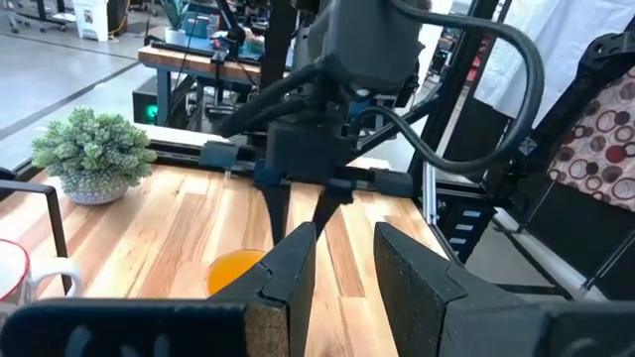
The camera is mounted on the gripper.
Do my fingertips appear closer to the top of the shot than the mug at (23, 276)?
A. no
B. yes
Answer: B.
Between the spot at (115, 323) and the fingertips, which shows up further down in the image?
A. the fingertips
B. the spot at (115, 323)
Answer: B.
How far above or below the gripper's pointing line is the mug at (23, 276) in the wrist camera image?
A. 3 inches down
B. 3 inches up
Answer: A.
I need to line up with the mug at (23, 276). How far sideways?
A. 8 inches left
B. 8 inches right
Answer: A.
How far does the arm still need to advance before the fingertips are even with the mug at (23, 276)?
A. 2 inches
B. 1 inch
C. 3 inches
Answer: C.
